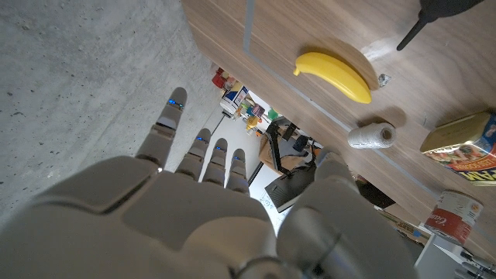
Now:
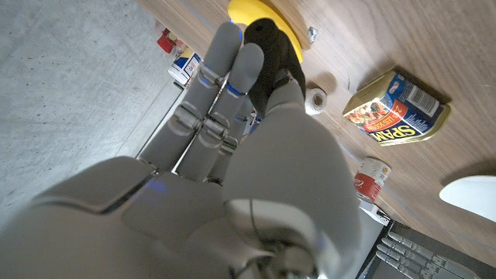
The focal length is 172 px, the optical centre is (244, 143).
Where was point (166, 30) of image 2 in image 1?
[220, 70]
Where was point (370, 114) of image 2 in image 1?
[460, 155]
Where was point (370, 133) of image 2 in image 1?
[458, 172]
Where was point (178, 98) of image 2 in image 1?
[220, 123]
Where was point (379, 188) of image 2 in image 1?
[469, 228]
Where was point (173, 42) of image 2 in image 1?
[225, 79]
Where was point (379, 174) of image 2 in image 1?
[467, 212]
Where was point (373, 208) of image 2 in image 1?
[456, 248]
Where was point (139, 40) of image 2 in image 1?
[198, 81]
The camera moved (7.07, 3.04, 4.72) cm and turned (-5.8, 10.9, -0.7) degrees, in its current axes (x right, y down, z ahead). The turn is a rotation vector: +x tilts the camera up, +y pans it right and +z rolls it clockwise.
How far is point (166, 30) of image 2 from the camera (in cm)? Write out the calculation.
Same point in image 1: (220, 70)
Lens distortion: small, but non-square pixels can throw off triangulation
Estimated depth ≈ 88.0 cm
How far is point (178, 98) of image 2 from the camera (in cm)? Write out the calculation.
Same point in image 1: (220, 123)
Lens distortion: small
Corrected for the turn = (220, 123) rotated by (5.8, -10.9, 0.7) degrees = (185, 103)
Disparity in x = 185 − 178 = 7 px, too small to triangulate
Estimated depth ≈ 226.7 cm
